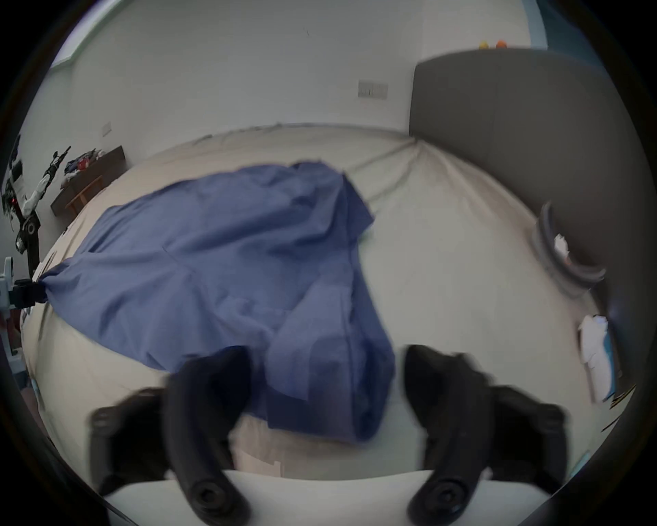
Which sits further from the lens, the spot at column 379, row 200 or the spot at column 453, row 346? spot at column 379, row 200
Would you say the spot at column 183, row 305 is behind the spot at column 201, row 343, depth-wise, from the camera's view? yes
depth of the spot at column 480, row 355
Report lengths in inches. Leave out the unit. 4.3
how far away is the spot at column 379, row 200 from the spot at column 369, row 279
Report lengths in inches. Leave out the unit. 5.6
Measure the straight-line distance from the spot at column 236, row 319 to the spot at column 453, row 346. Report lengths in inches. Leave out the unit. 7.4
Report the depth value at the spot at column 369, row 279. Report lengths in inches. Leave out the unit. 6.7
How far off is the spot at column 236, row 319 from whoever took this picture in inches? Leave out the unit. 6.5
